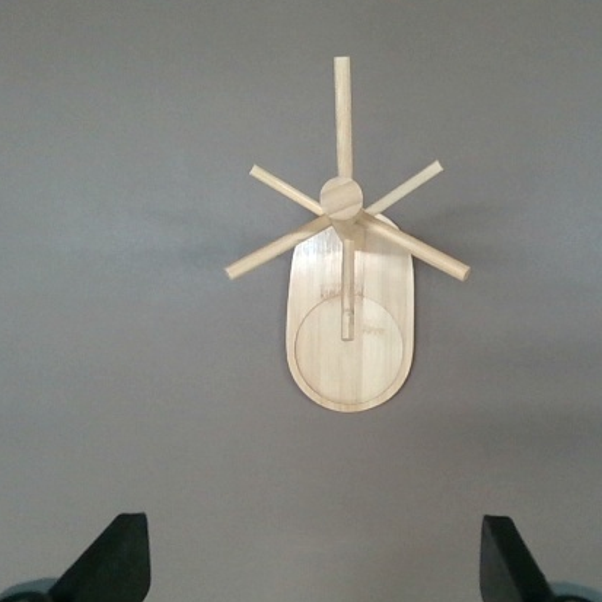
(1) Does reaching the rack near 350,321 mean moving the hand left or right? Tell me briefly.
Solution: My answer: right.
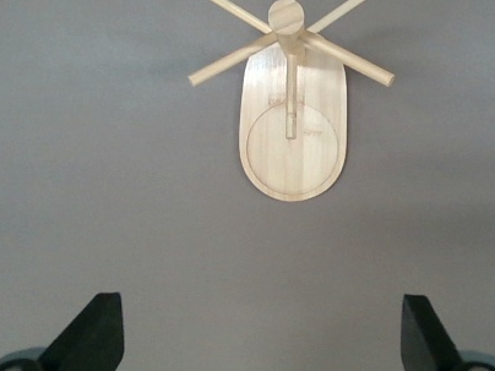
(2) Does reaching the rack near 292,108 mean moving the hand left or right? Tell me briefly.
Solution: My answer: right.
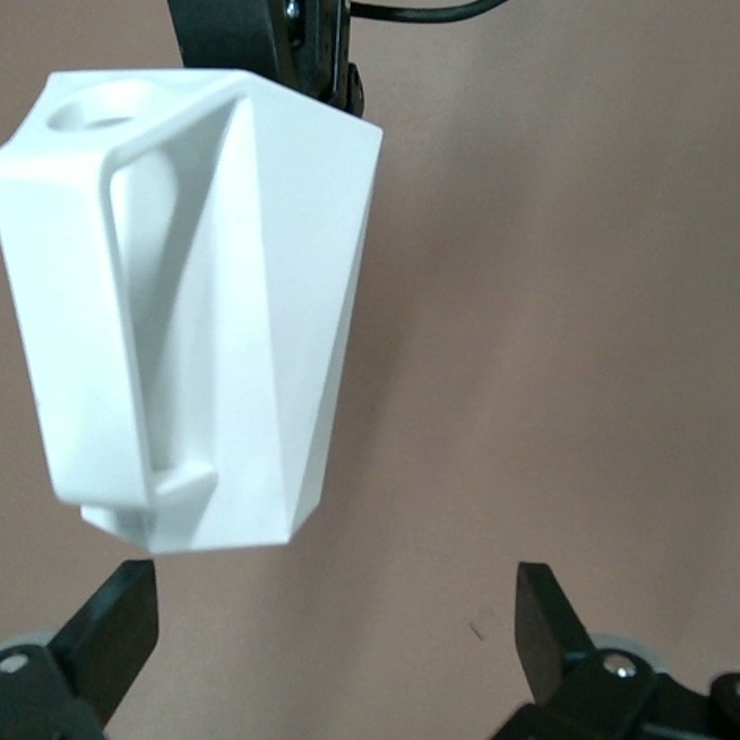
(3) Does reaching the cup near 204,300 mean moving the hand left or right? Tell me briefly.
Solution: My answer: left.
